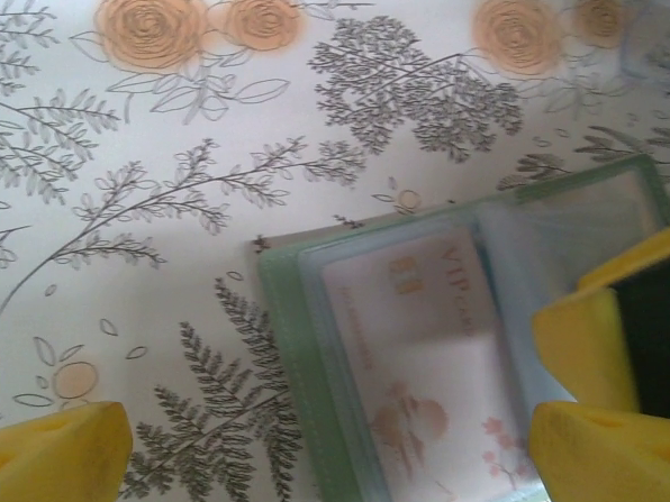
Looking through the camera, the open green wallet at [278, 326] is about 13.6 cm away.
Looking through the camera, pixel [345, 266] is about 14.2 cm away.
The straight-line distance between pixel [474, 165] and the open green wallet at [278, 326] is 9.6 cm.
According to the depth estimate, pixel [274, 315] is 13.7 cm from the camera.
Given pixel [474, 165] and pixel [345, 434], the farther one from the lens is pixel [474, 165].
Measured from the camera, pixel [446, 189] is 16.4 cm away.
